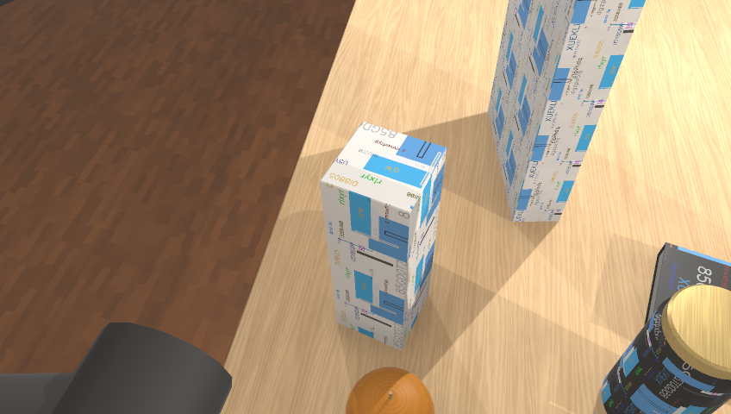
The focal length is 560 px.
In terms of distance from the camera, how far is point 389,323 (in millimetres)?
515

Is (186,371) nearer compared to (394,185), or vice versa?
(186,371)

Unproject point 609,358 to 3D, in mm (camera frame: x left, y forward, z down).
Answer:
(-234, 536, 145)

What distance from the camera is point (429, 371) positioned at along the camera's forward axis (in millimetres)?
532

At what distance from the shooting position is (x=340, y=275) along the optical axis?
0.490 metres

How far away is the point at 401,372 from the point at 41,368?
4.342 feet

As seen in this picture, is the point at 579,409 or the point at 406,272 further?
the point at 579,409

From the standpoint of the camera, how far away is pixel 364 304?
20.10 inches

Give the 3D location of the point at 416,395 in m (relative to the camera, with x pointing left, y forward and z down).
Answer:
(-0.041, 0.452, 0.152)

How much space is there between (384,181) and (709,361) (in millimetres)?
248

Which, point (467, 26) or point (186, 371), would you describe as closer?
point (186, 371)

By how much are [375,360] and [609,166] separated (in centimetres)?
38.9

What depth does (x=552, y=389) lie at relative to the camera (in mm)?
518

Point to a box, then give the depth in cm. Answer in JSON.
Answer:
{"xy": [382, 229], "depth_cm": 41.1}

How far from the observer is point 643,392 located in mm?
436

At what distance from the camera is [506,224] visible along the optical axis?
0.642 metres

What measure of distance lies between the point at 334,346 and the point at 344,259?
12.6 cm

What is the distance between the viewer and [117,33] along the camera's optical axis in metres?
2.411
